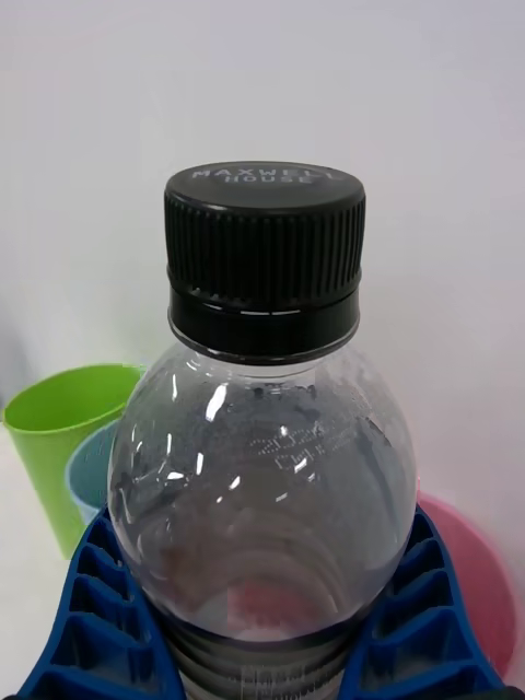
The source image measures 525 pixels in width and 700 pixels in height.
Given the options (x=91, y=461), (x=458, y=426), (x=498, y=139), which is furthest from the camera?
(x=91, y=461)

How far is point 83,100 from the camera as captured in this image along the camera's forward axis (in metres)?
0.43

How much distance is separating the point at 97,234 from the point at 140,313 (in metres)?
0.11

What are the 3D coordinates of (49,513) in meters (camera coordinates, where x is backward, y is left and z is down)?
(-0.532, 0.260, 0.200)

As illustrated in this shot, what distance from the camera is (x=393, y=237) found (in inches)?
10.07

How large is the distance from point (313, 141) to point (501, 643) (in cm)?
30.6

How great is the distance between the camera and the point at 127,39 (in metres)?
0.35

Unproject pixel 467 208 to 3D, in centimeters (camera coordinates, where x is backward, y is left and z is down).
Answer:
(-22.2, -10.9, -7.6)

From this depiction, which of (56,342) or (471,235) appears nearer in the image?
(471,235)

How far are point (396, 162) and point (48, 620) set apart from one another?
1.896ft

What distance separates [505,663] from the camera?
214 millimetres

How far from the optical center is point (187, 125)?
1.121 ft

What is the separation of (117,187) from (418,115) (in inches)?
12.66

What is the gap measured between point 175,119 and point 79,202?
22.1 centimetres

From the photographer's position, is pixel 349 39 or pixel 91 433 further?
pixel 91 433

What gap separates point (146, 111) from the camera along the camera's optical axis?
37.0 cm

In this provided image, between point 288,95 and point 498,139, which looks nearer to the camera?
point 498,139

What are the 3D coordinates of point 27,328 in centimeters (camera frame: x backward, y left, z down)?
(-84.5, 45.5, -4.9)

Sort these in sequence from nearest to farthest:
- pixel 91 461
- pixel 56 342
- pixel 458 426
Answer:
pixel 458 426, pixel 91 461, pixel 56 342

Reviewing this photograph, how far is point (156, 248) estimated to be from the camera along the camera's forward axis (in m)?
0.44

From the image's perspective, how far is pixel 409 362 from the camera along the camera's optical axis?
27.9 cm

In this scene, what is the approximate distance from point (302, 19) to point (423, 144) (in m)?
0.11

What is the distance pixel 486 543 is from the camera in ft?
0.87
